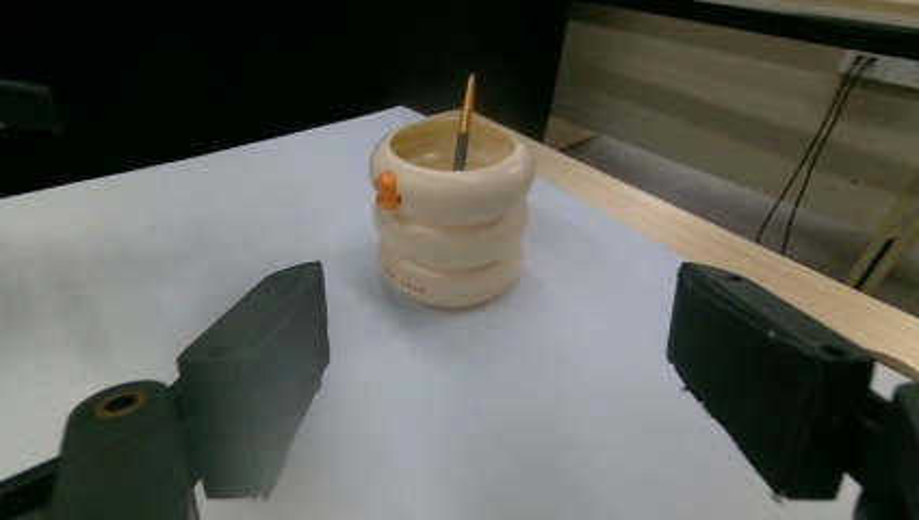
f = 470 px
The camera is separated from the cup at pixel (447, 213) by 26.0 cm.
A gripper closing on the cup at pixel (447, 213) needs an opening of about 9.5 cm.
